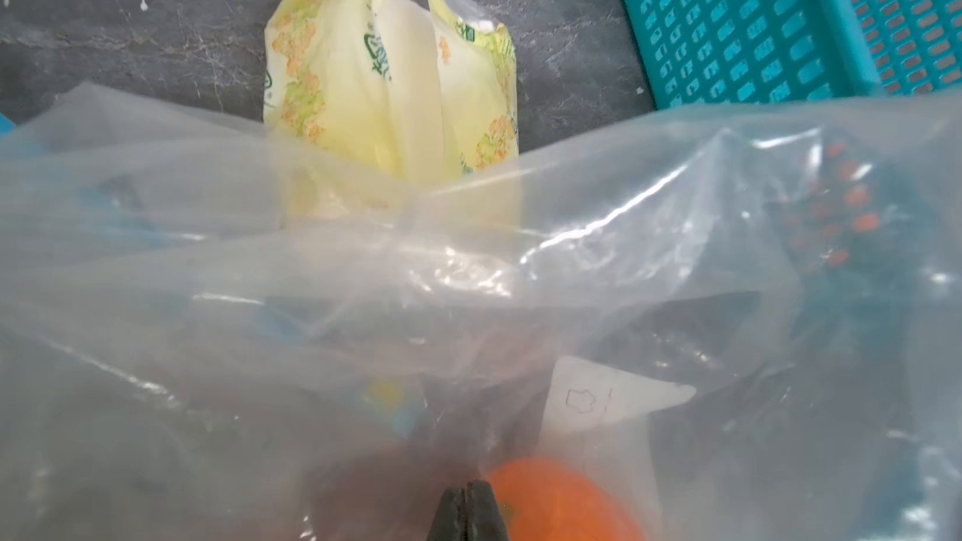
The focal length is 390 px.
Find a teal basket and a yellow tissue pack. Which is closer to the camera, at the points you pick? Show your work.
Teal basket: pixel (755, 26), depth ≈ 18.0 cm
Yellow tissue pack: pixel (391, 77), depth ≈ 14.0 cm
Depths: 14.0 < 18.0
Closer to the camera: yellow tissue pack
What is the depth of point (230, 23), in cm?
16.7
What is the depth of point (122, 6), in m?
0.153
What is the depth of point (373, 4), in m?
0.140
